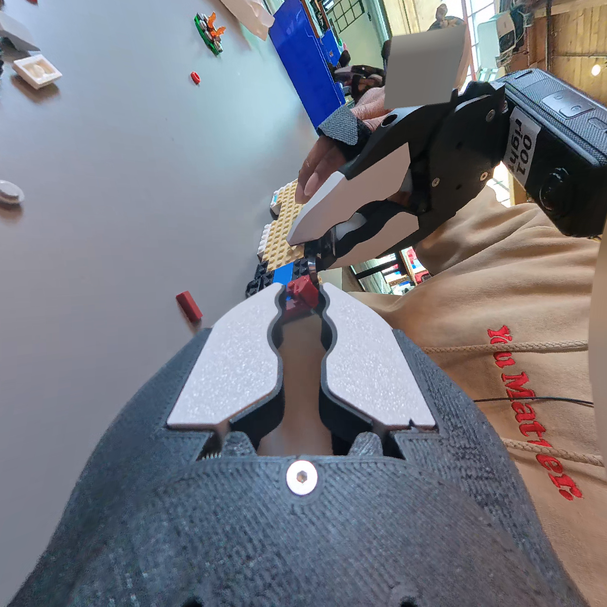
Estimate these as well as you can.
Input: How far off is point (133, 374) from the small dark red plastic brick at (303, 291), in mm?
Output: 88 millimetres
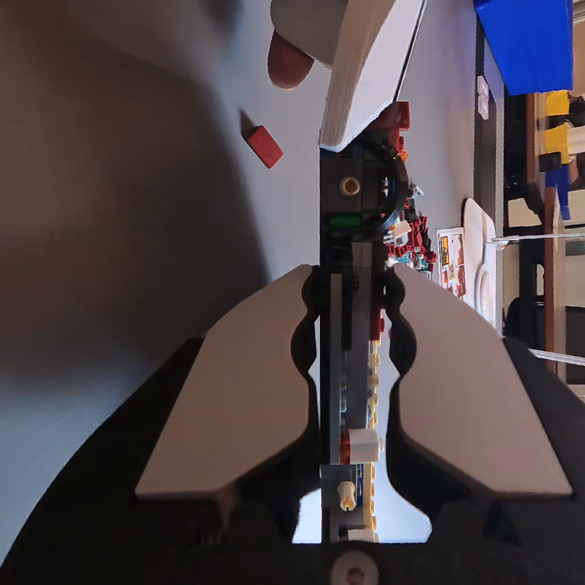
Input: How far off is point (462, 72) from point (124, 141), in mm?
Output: 435 millimetres
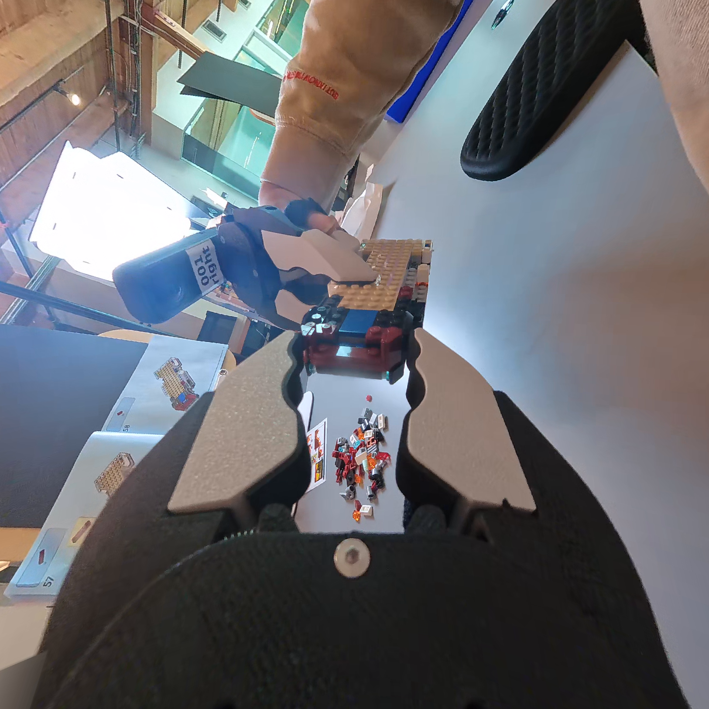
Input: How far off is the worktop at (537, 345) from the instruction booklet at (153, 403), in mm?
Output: 509 millimetres
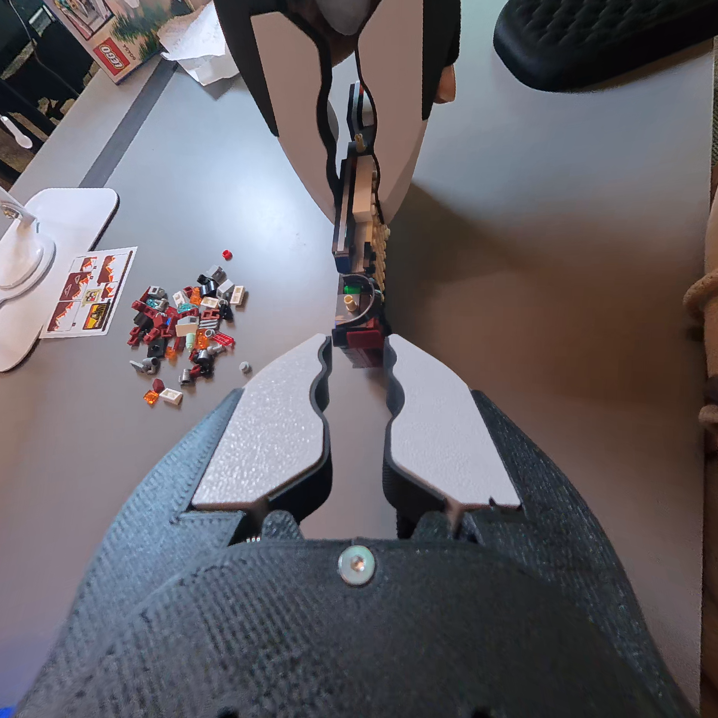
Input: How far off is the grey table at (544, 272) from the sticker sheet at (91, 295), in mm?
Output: 398 millimetres
